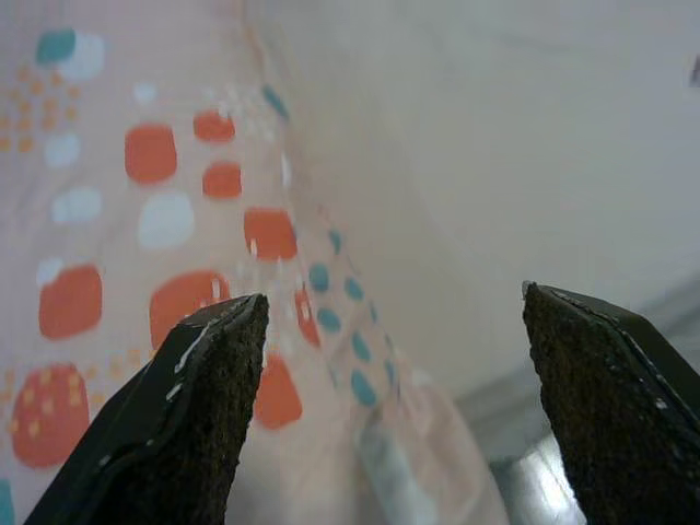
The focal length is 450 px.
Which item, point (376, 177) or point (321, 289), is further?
point (376, 177)

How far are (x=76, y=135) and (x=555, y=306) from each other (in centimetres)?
24.7

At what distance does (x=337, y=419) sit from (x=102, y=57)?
0.792 feet

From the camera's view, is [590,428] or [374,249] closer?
[590,428]

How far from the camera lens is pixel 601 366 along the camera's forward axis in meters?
0.075

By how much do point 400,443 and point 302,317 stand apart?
77mm

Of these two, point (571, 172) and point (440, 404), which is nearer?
point (440, 404)

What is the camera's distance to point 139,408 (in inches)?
2.52

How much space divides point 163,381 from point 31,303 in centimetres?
17.3

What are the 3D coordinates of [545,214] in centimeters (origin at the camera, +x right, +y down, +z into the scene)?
(15.6, -4.2, 36.3)

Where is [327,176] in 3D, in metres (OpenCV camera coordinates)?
(-0.024, -0.079, 0.394)

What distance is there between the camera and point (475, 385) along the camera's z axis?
311 millimetres

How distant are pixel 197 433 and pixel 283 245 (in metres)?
0.158

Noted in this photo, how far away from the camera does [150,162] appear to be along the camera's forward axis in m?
0.225

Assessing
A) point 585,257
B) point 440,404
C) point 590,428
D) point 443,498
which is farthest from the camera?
point 585,257

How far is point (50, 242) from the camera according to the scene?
208mm

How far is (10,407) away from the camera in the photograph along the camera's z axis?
0.182m

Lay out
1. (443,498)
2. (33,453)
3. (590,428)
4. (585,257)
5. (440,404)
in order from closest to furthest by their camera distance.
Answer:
(590,428) → (33,453) → (443,498) → (440,404) → (585,257)

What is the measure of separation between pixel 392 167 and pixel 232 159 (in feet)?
0.620

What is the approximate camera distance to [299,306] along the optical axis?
211 millimetres

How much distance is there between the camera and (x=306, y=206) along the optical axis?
253 mm

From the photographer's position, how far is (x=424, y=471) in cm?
21.6

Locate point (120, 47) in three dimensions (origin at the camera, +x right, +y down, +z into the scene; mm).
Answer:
(-139, -130, 261)
